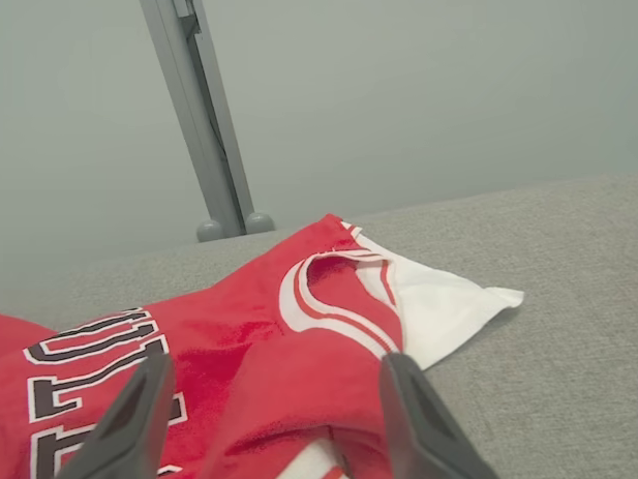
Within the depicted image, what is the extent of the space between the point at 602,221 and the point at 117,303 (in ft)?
0.99

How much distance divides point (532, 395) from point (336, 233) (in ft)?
0.51

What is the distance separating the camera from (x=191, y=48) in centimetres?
63.6

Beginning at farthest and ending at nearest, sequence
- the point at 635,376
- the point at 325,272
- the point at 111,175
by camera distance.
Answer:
the point at 111,175 → the point at 325,272 → the point at 635,376

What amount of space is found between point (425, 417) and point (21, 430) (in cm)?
16.7

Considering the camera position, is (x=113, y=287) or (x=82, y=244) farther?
(x=82, y=244)

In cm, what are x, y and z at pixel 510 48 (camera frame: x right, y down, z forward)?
(21.0, -21.0, 63.2)

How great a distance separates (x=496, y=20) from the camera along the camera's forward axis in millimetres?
619

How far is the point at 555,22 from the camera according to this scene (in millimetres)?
621

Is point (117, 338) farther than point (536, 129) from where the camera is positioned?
No

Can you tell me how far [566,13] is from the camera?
0.62 m

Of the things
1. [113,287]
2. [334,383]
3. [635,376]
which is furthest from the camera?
[113,287]

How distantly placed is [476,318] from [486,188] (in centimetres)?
49.4

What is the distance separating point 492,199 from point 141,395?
34.0 centimetres

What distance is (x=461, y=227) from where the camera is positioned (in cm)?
34.9

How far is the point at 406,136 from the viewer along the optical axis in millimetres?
674

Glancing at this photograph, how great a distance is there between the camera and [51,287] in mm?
363

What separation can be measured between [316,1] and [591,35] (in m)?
0.31

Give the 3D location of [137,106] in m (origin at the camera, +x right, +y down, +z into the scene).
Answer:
(-0.230, -0.166, 0.651)

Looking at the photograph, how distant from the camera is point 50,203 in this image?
70.1 cm

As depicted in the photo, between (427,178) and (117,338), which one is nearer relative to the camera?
(117,338)

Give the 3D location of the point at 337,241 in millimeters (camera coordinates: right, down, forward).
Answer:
(10, 2, 318)

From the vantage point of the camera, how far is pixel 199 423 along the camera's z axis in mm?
196
